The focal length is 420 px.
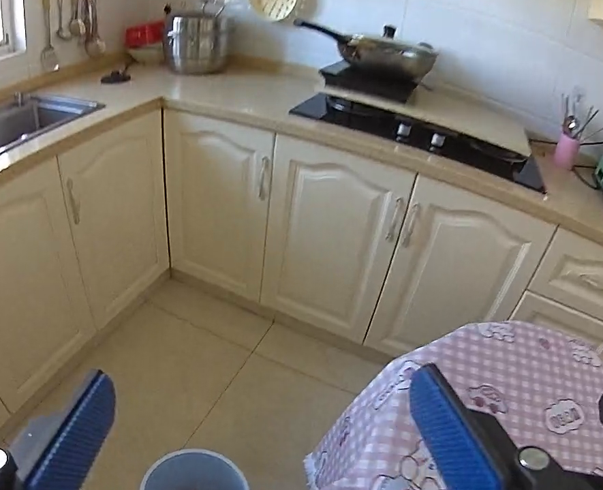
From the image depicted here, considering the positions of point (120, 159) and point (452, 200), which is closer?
point (452, 200)

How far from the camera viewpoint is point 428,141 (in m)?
1.099

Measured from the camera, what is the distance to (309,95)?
1.346 metres

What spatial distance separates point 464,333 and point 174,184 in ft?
3.561

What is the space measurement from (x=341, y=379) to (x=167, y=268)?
0.818 metres

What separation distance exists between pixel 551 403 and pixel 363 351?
3.092 feet

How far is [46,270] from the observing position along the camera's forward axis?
981mm

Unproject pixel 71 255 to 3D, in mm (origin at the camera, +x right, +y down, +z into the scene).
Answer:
(-651, 25, 1063)

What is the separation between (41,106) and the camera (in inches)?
46.11

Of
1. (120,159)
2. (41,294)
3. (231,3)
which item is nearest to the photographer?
(41,294)

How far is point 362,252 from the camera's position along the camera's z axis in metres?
1.233

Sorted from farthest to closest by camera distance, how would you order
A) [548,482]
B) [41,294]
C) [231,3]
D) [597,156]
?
[231,3], [597,156], [41,294], [548,482]

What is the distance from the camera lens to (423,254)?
1.154m

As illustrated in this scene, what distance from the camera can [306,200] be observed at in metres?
1.219

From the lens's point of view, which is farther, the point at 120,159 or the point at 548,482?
the point at 120,159

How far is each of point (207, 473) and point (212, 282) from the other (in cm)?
80.0

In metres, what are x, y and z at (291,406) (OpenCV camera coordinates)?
(-0.026, 0.518, 1.280)

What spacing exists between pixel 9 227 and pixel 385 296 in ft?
3.536

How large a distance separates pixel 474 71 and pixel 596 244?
29.91 inches

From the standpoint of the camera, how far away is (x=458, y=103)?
4.229ft

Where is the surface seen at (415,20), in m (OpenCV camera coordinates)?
(0.425, -0.808, 1.321)

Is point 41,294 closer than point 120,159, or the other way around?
point 41,294

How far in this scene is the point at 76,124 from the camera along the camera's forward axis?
3.184 ft
